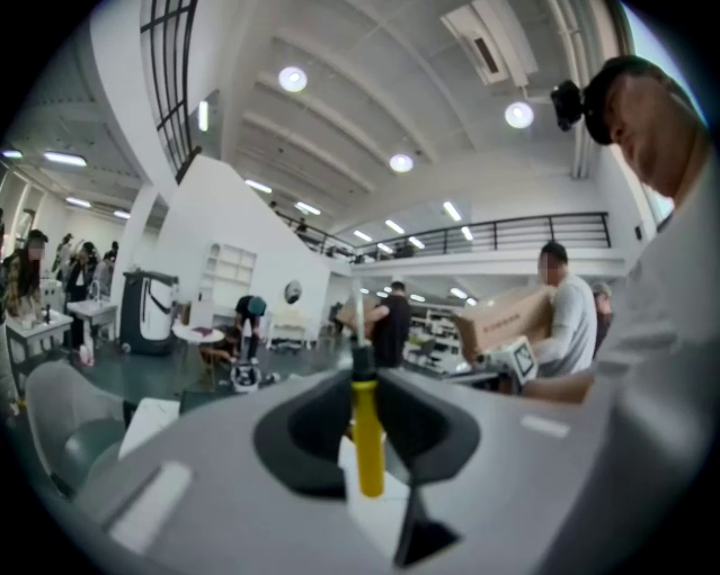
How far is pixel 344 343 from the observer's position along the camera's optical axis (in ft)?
16.029

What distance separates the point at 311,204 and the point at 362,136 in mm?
4282

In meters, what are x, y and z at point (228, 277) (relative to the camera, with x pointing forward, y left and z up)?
(2.771, 2.512, 0.195)

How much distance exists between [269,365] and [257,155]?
7069mm

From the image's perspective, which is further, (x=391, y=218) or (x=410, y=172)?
(x=391, y=218)

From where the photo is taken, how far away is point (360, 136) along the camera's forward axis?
399.5cm

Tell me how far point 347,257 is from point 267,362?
540.3cm

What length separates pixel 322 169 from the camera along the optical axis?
5583 millimetres

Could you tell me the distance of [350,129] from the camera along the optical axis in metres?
3.796

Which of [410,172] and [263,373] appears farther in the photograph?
[410,172]

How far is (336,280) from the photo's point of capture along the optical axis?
7447 mm

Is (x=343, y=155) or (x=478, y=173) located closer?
(x=478, y=173)

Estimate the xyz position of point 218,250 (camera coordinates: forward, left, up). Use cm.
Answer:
(261.1, 265.8, 70.0)

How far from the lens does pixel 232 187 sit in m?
2.717

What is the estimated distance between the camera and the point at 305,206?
286.93 inches

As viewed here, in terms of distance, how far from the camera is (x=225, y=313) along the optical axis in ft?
8.092

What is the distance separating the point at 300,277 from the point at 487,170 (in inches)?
217.83

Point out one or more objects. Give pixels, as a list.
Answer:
- screwdriver (367, 439)
